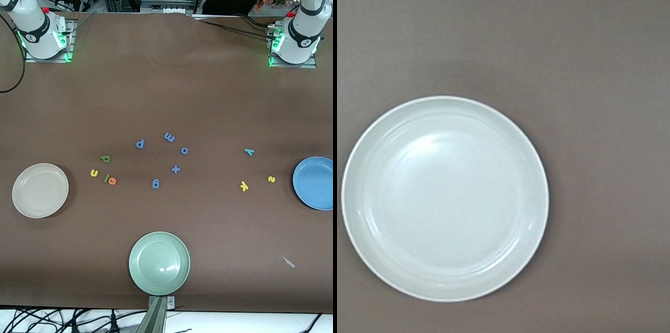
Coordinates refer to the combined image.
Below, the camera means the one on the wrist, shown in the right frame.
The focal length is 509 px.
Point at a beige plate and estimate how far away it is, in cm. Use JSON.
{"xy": [445, 199], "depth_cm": 50.7}
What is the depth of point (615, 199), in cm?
51.2
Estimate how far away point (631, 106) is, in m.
0.496
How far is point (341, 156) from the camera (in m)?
0.504
